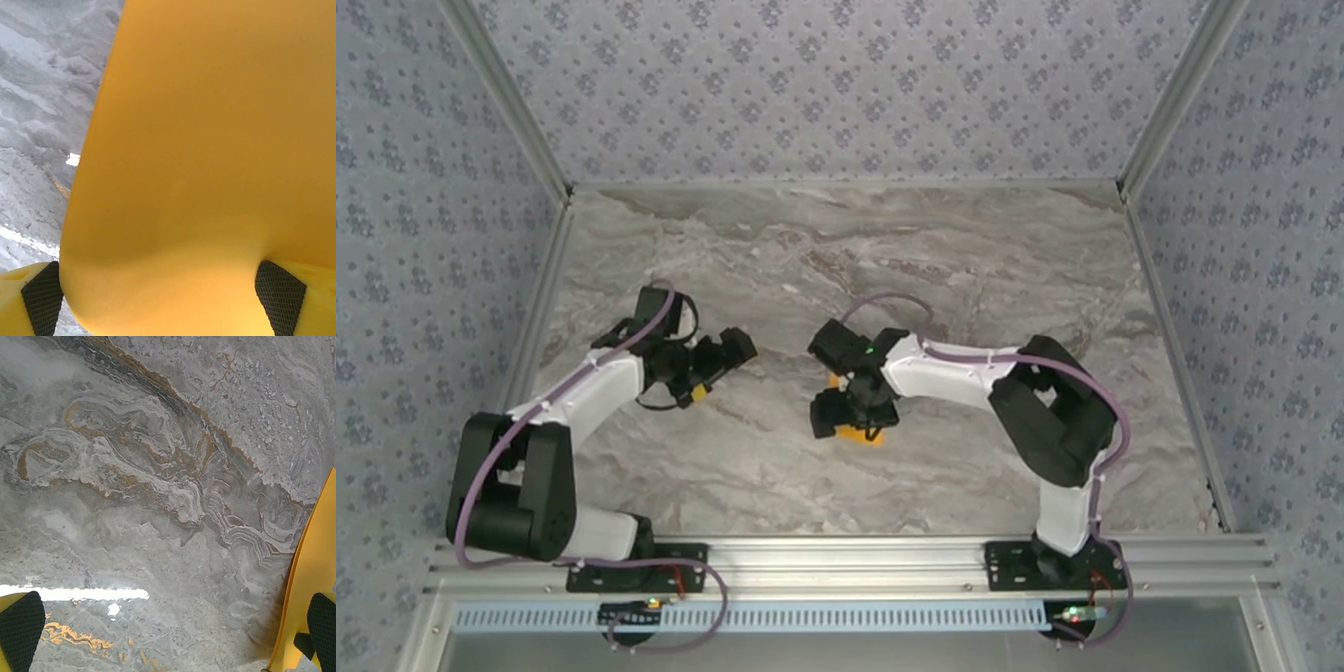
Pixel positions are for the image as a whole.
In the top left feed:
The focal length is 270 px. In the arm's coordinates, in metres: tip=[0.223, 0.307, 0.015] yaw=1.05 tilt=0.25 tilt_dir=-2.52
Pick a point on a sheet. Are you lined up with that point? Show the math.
Sheet: at (215, 140)
Spot straight below the gripper: (162, 272)
Gap right in the picture ≈ 0.015 m
Gap up in the picture ≈ 0.046 m
Picture right, in the arm's axes = (cos(yaw), sin(yaw)) = (cos(1.05), sin(1.05)) = (0.498, 0.867)
Picture up, in the arm's axes = (-sin(yaw), cos(yaw)) = (-0.867, 0.498)
Move = gap right × picture right + gap up × picture up = 0.015 × (0.498, 0.867) + 0.046 × (-0.867, 0.498) = (-0.032, 0.036) m
Goal = tip + move = (0.223, 0.307) + (-0.032, 0.036) = (0.191, 0.343) m
Length of the move = √((-0.032)² + 0.036²) = 0.048 m
Lined up (within 0.02 m)? 0.048 ≥ 0.02, so no
